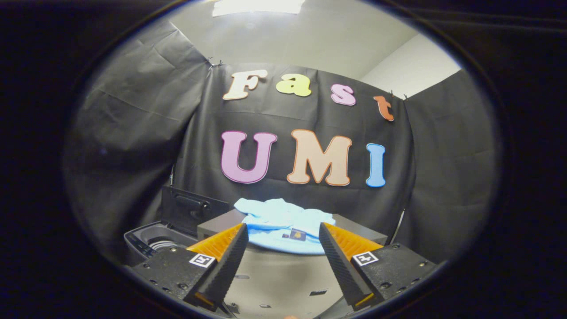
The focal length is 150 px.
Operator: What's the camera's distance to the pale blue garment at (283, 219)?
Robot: Approximately 318 mm.
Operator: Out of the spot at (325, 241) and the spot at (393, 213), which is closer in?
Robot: The spot at (325, 241).
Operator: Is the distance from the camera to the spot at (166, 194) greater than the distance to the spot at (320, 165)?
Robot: No.
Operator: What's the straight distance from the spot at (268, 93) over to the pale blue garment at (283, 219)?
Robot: Approximately 844 mm.
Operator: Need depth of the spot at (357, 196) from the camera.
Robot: Approximately 748 mm.
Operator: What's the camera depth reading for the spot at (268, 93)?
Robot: Approximately 816 mm.
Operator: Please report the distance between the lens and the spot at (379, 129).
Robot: Approximately 827 mm.
